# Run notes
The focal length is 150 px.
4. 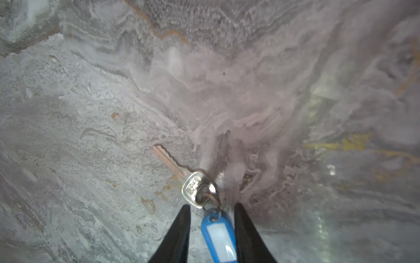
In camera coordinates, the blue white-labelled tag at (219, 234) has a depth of 103 mm.
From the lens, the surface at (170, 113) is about 97 mm away.
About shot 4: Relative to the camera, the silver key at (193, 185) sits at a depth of 104 mm.
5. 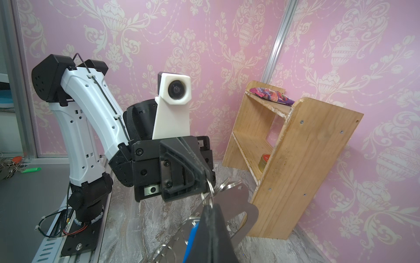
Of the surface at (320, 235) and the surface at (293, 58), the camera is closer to the surface at (320, 235).
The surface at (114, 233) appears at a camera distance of 432 mm.
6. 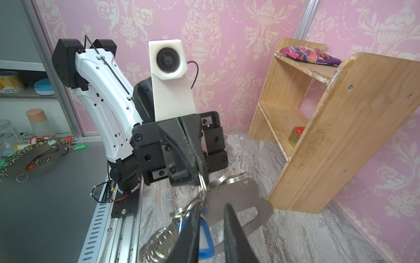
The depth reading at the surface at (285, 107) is 726 mm.
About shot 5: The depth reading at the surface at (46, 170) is 551 mm.
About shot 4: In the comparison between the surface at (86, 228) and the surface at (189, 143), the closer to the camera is the surface at (189, 143).
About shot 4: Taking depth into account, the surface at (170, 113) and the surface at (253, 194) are 71 mm apart.
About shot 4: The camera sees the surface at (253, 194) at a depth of 90 mm.
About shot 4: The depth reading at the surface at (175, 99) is 94 mm.
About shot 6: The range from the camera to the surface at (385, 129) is 346 mm.
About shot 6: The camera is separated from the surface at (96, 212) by 441 mm.
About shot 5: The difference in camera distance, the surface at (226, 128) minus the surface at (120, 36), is 363 mm.
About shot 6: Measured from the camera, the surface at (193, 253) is 63 mm away.
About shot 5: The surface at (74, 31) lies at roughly 510 mm from the camera.
